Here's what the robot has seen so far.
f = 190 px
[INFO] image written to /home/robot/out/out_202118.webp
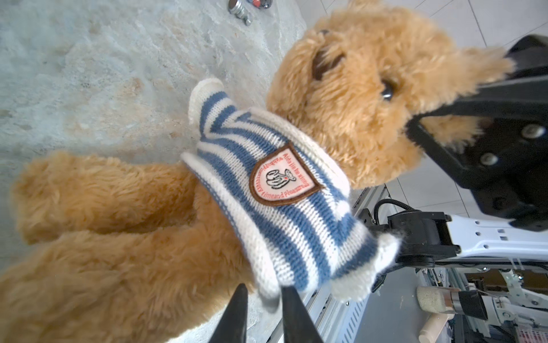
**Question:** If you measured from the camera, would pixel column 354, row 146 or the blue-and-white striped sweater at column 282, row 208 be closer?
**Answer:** The blue-and-white striped sweater at column 282, row 208.

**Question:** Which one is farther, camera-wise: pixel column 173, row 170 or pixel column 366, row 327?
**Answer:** Pixel column 366, row 327.

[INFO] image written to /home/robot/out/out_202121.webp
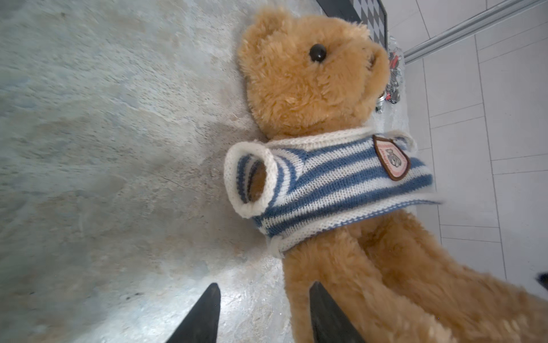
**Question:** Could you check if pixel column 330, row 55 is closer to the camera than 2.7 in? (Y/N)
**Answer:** N.

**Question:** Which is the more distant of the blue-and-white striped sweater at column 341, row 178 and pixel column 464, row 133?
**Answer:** Pixel column 464, row 133.

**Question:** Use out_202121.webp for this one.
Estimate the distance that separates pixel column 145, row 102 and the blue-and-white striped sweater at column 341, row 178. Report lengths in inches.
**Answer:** 5.8 in.

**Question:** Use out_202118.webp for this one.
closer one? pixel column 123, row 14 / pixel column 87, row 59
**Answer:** Pixel column 87, row 59.

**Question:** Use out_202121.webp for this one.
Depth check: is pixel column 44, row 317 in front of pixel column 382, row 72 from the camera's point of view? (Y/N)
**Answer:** Y.

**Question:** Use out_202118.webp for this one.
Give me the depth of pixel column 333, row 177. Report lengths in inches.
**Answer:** 3.8 in.

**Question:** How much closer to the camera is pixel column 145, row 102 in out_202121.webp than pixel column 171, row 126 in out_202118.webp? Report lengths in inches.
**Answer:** 3.7 in.

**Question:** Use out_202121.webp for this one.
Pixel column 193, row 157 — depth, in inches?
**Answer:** 6.0 in.

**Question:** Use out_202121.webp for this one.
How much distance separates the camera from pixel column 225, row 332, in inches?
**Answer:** 6.2 in.

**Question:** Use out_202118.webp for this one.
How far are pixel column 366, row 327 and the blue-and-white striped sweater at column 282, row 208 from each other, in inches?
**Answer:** 16.6 in.

